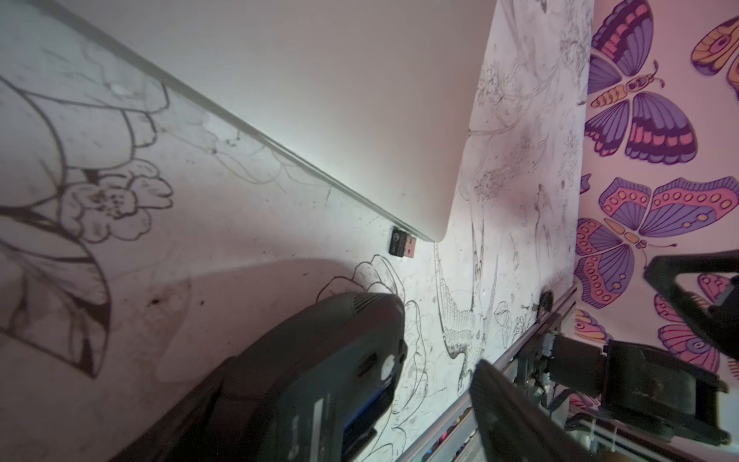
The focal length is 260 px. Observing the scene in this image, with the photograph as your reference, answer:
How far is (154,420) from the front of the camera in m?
0.07

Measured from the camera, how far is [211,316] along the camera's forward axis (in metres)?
0.08

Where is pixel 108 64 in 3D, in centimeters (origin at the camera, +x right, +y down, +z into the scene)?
(-6.0, -3.7, 6.3)

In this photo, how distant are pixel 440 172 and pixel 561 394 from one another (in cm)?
41.9

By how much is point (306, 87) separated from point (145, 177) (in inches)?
2.32

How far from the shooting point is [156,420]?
0.08 metres

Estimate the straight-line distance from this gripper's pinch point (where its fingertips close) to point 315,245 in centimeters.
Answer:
4.8

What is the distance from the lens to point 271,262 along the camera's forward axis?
9.5cm

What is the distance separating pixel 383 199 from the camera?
0.13 m

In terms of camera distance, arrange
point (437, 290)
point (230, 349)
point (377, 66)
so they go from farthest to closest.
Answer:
point (437, 290), point (377, 66), point (230, 349)

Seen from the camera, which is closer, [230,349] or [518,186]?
[230,349]

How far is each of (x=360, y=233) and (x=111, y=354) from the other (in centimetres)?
9.1

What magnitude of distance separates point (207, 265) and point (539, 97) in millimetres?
377

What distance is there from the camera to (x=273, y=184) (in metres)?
0.09

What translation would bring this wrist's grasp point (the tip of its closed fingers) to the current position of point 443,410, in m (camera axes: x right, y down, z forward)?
(0.067, 0.083, 0.106)

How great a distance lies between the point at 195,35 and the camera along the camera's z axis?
73 millimetres

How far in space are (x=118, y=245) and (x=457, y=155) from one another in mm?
181

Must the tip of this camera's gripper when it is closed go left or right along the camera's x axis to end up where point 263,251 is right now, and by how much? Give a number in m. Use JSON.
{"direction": "left", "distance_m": 0.034}

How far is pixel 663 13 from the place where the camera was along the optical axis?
1.597 feet

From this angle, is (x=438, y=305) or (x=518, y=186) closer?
(x=438, y=305)

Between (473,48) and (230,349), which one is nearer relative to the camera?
(230,349)

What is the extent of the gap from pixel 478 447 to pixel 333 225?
0.28m

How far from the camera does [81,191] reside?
0.06m

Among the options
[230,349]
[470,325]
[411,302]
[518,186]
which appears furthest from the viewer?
[518,186]

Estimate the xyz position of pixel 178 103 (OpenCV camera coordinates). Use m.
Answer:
(-0.050, -0.032, 0.072)

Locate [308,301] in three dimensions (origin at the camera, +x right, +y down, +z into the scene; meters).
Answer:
(-0.020, 0.029, 0.107)

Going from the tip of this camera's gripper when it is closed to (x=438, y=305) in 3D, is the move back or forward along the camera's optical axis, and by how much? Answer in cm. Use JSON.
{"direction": "forward", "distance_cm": 8.7}
